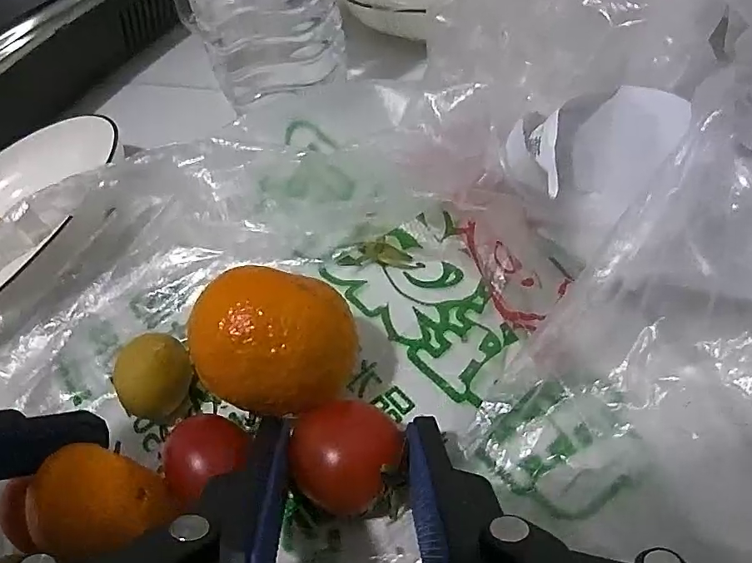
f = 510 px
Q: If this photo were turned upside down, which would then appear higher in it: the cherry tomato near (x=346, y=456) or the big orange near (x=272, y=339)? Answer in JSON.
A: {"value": "the cherry tomato"}
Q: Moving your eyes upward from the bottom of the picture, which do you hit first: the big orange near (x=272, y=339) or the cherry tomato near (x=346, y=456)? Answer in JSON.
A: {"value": "the cherry tomato"}
